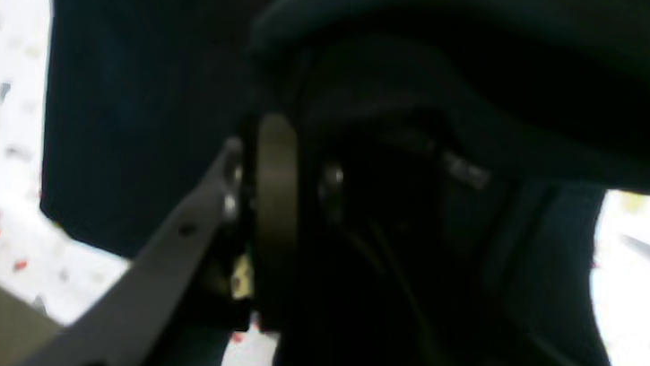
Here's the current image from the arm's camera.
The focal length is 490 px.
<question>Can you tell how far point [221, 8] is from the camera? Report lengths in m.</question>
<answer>0.205 metres</answer>
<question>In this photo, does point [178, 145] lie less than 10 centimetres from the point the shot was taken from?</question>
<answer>no</answer>
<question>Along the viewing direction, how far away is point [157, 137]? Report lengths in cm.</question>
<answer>22.2 centimetres</answer>
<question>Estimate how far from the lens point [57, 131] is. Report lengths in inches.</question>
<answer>9.4 inches</answer>
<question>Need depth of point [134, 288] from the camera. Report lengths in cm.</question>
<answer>7.0 centimetres</answer>
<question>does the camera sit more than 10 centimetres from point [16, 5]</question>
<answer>yes</answer>
